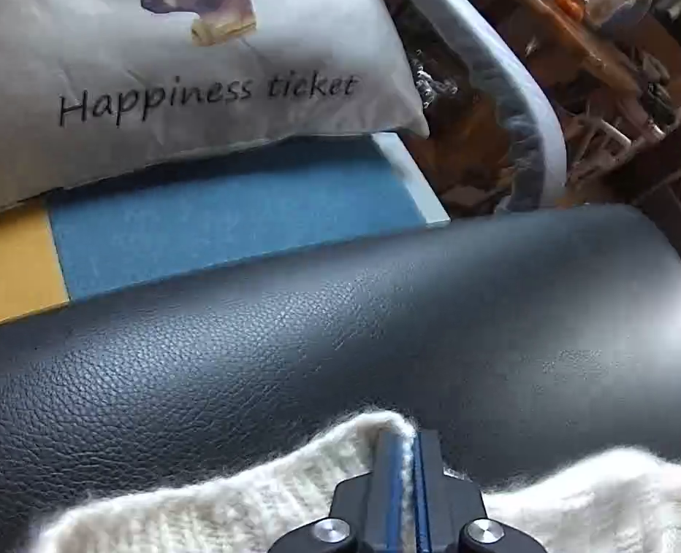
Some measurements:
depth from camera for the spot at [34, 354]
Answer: 10.6 centimeters.
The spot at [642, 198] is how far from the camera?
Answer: 197.4 centimeters.
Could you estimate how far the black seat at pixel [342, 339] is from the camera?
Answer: 15.6 centimeters.
